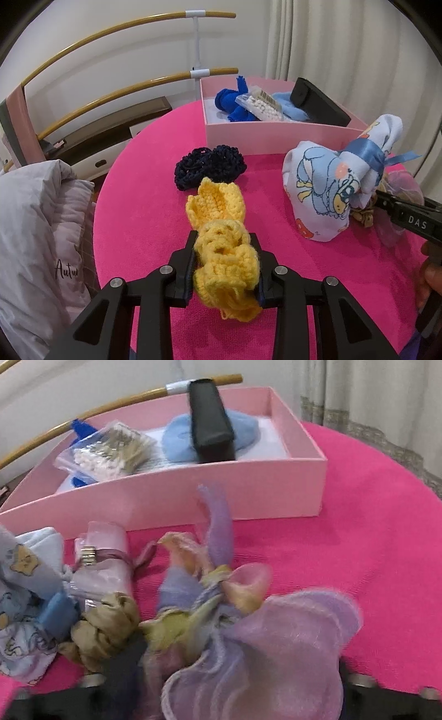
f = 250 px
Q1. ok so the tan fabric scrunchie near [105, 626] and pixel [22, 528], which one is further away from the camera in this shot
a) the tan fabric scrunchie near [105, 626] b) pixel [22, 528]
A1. b

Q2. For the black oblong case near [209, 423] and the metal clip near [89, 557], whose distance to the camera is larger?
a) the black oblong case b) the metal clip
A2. a

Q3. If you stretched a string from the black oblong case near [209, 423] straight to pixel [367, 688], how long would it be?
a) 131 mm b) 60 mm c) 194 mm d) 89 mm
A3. c

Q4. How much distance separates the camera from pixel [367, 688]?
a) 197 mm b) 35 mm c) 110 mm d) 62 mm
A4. d

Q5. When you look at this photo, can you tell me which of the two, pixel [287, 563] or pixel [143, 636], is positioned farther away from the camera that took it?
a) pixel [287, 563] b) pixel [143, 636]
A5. a

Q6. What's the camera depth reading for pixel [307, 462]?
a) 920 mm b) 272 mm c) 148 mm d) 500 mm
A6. c

